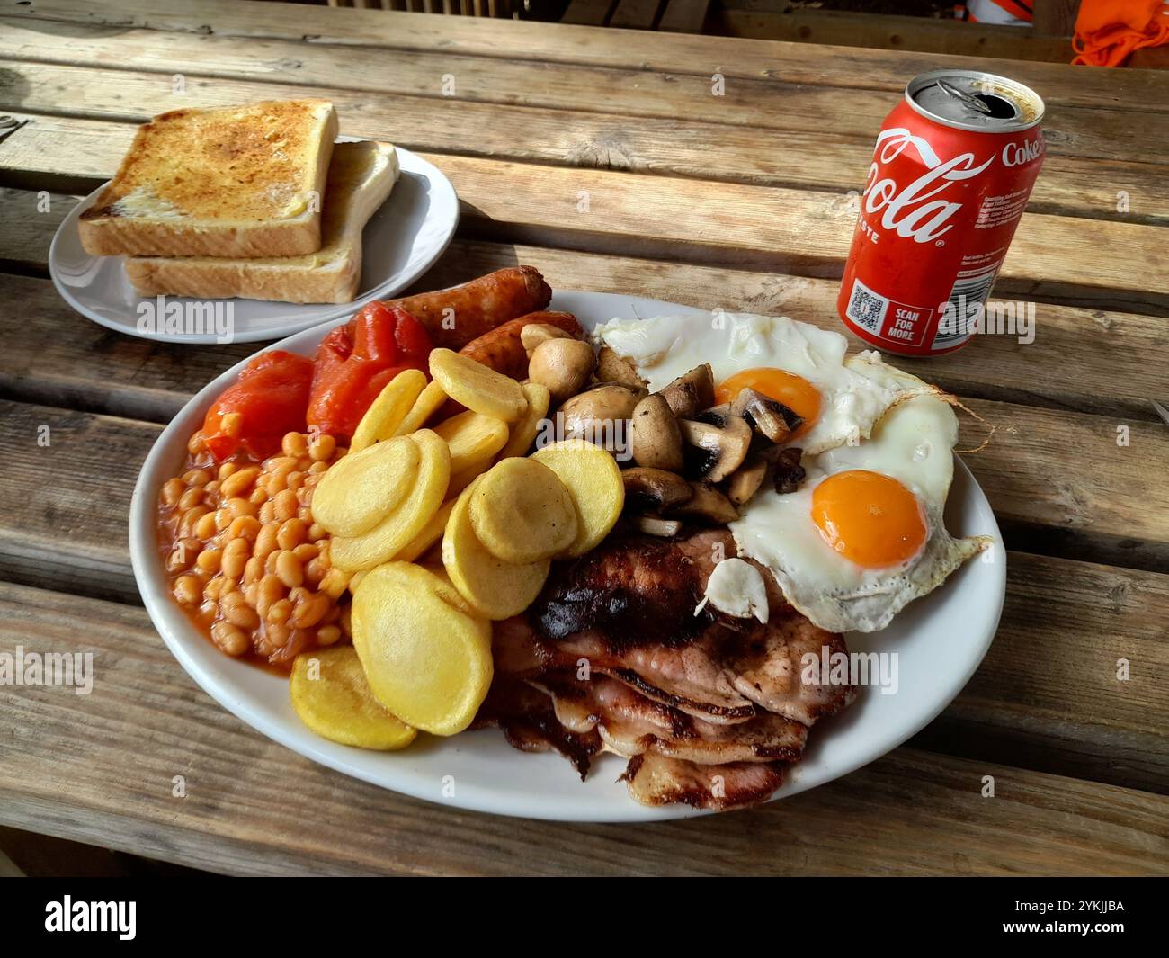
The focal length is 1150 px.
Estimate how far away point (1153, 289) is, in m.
0.523
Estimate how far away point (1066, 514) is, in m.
0.432
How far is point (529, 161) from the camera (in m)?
0.612
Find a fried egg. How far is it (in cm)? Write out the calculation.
Location: (763, 369)
Edge pixels: (600, 326), (896, 401)
Size in pixels = √((896 − 600)² + (401 − 326)²) = 305 px
True size ≈ 11.5 cm
Distance = focal length × true size ÷ size in pixels = 1150 × 11.5 ÷ 305 = 43.4 cm
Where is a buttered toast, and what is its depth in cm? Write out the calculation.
Location: (291, 273)
Edge pixels: (141, 294), (397, 179)
Size in pixels = √((397 − 141)² + (294 − 179)²) = 281 px
True size ≈ 12.4 cm
Distance = focal length × true size ÷ size in pixels = 1150 × 12.4 ÷ 281 = 50.7 cm
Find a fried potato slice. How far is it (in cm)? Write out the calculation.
Location: (421, 647)
Edge pixels: (378, 567), (464, 728)
Size in pixels = √((464 − 378)² + (728 − 567)²) = 183 px
True size ≈ 5.5 cm
Distance = focal length × true size ÷ size in pixels = 1150 × 5.5 ÷ 183 = 34.6 cm
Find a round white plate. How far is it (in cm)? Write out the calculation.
Location: (544, 777)
Edge pixels: (158, 630), (971, 672)
Size in pixels = √((971 − 158)² + (672 − 630)²) = 814 px
True size ≈ 24.6 cm
Distance = focal length × true size ÷ size in pixels = 1150 × 24.6 ÷ 814 = 34.8 cm
